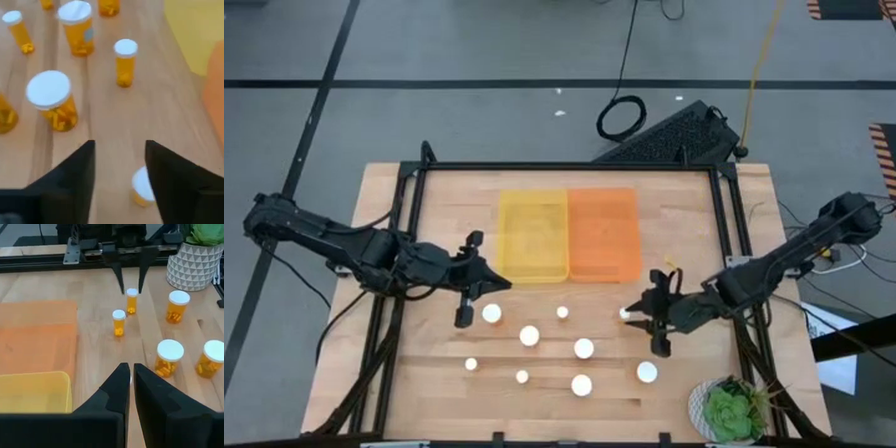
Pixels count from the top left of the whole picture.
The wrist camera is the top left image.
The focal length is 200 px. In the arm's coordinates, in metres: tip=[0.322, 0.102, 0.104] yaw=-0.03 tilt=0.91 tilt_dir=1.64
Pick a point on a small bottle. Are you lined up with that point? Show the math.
Small bottle: at (140, 186)
Where the gripper would land if lowered straight down: (124, 190)
Error right in the image ≈ 0.013 m
Error up in the image ≈ -0.009 m
Image right, in the arm's axes = (cos(yaw), sin(yaw)) = (cos(-0.03), sin(-0.03)) = (1.000, -0.030)
Image up, in the arm's axes = (-sin(yaw), cos(yaw)) = (0.030, 1.000)
Move = error right × image right + error up × image up = 0.013 × (1.000, -0.030) + (-0.009) × (0.030, 1.000) = (0.013, -0.009) m
New position = tip + move = (0.322, 0.102) + (0.013, -0.009) = (0.335, 0.093) m
Distance to move = √(0.013² + (-0.009)²) = 0.016 m
Lined up (within 0.02 m)? 0.016 < 0.02, so yes
